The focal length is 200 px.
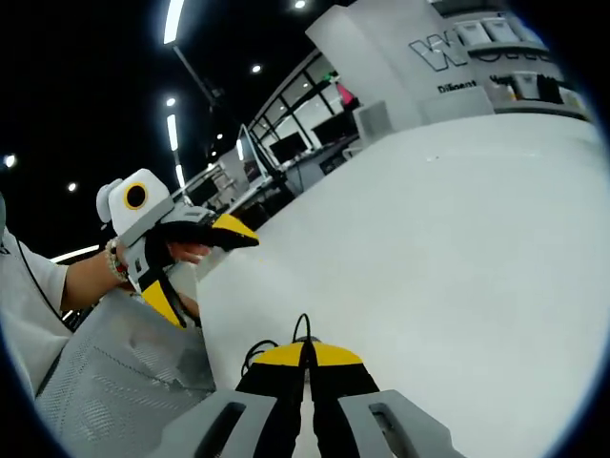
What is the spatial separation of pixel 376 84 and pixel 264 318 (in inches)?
78.88

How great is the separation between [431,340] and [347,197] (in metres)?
0.380

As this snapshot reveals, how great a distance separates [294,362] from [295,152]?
2.761 m

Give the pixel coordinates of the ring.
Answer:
(303,331)

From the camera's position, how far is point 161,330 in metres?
0.247

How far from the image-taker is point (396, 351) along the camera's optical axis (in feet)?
0.419

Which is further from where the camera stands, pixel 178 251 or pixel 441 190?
pixel 441 190

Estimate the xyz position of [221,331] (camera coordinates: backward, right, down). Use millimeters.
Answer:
(-273, -134, 139)

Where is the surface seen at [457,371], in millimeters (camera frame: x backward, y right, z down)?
(-85, 99, 86)

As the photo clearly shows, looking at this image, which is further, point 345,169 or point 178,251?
point 345,169

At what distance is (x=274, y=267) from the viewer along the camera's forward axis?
0.359 m

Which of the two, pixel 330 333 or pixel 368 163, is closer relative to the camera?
pixel 330 333

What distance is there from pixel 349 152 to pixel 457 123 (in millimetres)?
1168

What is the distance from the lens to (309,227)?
42.8 cm

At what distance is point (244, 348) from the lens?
0.217 meters

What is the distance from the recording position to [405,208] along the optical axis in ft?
0.929

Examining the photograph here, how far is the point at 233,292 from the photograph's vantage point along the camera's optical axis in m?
0.364

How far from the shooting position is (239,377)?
178 millimetres
